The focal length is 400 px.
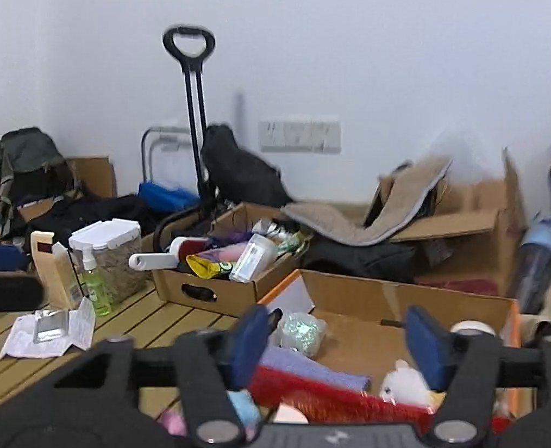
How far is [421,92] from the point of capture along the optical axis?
940 mm

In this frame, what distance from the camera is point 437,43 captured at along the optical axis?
0.88 m

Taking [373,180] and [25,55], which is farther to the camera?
[25,55]

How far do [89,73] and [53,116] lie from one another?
35.9 cm

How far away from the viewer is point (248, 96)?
118.5 cm

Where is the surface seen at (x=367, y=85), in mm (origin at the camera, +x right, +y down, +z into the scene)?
(234, -368, 1005)

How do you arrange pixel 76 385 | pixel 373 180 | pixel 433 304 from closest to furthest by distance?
pixel 76 385 → pixel 433 304 → pixel 373 180

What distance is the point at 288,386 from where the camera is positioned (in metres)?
0.39

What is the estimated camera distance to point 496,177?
0.87 metres

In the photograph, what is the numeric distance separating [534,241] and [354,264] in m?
0.31

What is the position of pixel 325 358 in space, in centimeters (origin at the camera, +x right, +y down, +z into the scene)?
(6.3, 17.8, 51.4)

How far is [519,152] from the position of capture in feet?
2.82

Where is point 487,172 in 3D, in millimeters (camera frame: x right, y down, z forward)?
(512, -126, 882)

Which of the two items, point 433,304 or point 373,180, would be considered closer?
point 433,304

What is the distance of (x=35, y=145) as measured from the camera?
1.50 m

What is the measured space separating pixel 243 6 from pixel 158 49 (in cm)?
36.8

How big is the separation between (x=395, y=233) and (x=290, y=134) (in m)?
0.60

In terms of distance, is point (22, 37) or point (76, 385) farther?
point (22, 37)

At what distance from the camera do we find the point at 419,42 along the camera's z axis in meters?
0.90

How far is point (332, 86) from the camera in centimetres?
105.1

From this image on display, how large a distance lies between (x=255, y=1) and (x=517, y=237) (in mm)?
959

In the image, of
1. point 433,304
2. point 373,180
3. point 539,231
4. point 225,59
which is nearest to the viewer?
point 433,304

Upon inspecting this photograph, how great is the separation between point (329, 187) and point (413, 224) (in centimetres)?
50.6
